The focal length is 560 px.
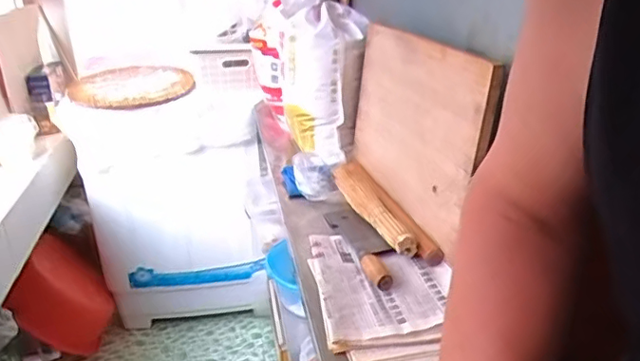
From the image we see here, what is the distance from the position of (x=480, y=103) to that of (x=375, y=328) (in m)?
0.316

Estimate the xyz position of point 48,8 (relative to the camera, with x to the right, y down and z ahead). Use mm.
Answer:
(-713, -453, 1483)

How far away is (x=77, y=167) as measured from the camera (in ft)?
5.330

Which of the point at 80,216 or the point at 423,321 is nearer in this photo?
the point at 423,321

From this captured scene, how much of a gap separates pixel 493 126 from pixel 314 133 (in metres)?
0.481

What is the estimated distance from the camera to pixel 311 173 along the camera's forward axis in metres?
1.086

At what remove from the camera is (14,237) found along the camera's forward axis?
147.2 cm

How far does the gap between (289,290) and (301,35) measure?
60.5 centimetres

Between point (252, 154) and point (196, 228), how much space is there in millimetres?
339

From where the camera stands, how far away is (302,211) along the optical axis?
1002 mm

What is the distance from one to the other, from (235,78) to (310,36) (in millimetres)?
457

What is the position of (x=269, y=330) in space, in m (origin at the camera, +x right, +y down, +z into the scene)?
(-0.173, 0.510, 1.924)

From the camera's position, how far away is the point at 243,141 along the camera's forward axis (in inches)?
63.85

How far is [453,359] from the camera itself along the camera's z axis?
0.398 meters

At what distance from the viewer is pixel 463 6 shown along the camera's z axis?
0.814 metres

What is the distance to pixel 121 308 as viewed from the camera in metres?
1.854

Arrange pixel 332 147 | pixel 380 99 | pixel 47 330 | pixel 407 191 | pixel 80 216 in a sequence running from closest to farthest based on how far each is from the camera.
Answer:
1. pixel 407 191
2. pixel 380 99
3. pixel 332 147
4. pixel 47 330
5. pixel 80 216

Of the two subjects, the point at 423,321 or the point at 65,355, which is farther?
the point at 65,355

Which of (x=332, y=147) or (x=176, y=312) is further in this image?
(x=176, y=312)

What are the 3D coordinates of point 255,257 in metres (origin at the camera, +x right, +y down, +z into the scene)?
(-0.205, 0.248, 1.804)

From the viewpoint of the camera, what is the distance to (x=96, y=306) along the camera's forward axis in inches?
68.17

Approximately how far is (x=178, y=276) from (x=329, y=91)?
38.37 inches

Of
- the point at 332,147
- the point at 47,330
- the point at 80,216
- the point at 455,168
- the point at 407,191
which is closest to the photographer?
the point at 455,168
